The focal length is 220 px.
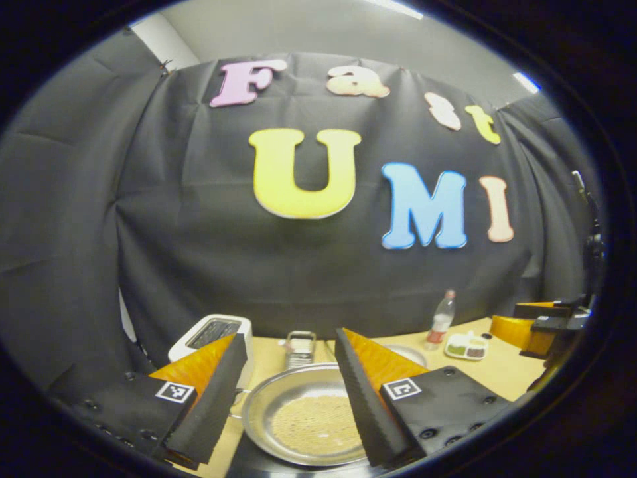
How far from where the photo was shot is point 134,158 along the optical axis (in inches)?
19.76

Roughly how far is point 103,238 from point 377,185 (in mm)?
928

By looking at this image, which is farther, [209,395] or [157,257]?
[157,257]

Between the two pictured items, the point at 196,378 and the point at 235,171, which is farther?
the point at 235,171

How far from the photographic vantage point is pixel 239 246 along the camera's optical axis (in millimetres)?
602

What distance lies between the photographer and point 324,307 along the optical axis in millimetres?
661

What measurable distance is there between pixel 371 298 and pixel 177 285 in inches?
26.27

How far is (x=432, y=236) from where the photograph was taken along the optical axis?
66.9 cm

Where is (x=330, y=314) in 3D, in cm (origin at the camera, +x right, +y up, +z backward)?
(4.5, -28.3, -66.6)

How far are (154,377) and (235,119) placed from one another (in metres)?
0.78

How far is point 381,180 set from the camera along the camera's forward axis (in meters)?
0.65

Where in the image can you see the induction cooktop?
[258, 470]

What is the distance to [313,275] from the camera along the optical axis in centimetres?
64.6

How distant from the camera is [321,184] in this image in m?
0.62

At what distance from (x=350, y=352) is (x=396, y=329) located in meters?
0.71

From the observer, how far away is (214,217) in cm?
57.8

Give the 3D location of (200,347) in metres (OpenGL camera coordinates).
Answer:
(-0.228, -0.251, -0.324)

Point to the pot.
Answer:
[304, 415]
